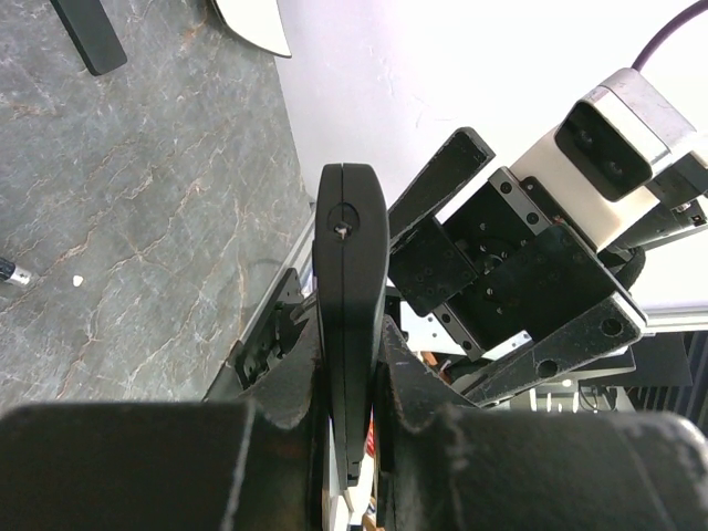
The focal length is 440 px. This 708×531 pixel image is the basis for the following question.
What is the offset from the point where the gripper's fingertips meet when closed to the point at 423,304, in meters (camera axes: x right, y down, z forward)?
(0.039, 0.003, 0.105)

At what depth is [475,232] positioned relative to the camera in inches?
9.33

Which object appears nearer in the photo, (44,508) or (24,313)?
(44,508)

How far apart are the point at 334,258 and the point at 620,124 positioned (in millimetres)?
144

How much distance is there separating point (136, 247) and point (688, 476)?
33.1 cm

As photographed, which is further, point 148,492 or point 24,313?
point 24,313

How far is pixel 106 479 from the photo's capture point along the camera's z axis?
0.03 meters

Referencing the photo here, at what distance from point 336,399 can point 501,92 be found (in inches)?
25.75

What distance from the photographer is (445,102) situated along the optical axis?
0.66 m

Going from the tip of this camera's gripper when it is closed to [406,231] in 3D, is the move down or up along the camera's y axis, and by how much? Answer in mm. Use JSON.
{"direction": "up", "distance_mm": 37}

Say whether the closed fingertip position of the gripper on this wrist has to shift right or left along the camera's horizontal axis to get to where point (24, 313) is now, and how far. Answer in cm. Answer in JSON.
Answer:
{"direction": "left", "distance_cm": 17.0}

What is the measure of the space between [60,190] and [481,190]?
23.7 cm

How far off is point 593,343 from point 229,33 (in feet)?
1.58

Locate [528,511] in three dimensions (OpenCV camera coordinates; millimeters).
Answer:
(11, 17, 29)

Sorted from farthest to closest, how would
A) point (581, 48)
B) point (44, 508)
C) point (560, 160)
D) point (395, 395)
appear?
point (581, 48)
point (560, 160)
point (395, 395)
point (44, 508)

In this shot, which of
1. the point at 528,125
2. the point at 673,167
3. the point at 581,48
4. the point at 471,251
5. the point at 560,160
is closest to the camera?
the point at 673,167

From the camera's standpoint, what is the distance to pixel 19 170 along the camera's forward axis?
22.4 cm

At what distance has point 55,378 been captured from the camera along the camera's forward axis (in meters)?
0.23

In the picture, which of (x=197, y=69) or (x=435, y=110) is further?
(x=435, y=110)

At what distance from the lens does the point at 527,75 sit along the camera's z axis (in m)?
0.62

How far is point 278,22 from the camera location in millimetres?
579

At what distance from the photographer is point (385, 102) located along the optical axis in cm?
66.2

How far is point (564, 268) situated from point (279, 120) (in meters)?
0.51

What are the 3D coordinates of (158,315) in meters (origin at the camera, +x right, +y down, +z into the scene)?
(-0.151, 0.037, 0.322)

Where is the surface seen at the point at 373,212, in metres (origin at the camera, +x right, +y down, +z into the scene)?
(0.002, -0.010, 0.078)

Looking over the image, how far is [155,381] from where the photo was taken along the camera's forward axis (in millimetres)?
312

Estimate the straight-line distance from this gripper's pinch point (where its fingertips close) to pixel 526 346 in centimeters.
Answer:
9.7
